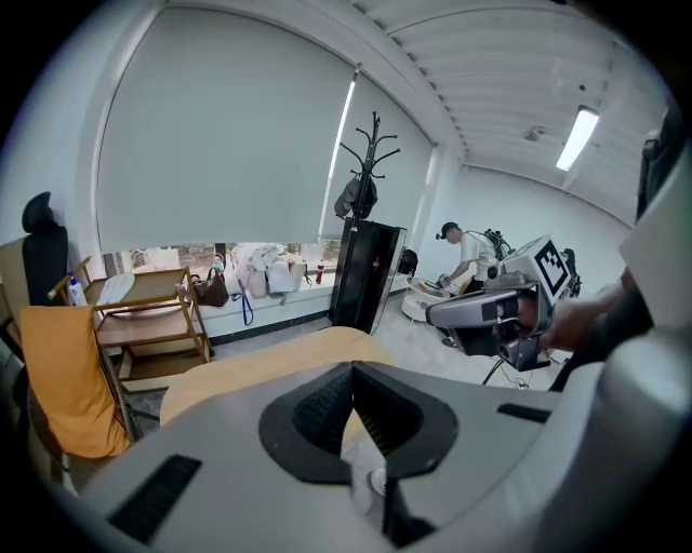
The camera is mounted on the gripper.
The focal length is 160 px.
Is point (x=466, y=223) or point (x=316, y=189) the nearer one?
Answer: Point (x=316, y=189).
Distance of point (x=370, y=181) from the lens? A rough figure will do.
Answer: 100 cm.
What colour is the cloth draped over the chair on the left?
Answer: Orange
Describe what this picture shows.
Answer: A wide-angle view over a gripper shows a white room with a table, a wooden cart, a large window with blinds pulled down, a black coat stand, and a person in a cap working in the background.
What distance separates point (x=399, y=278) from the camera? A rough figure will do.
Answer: 236 cm.
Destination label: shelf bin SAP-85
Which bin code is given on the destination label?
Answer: SAP-85
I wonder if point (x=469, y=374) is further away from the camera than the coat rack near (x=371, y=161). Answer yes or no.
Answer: Yes.
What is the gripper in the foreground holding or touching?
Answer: A small clear, whitish object is visible between the gripper's jaws, but it's hard to tell whether they are touching it.
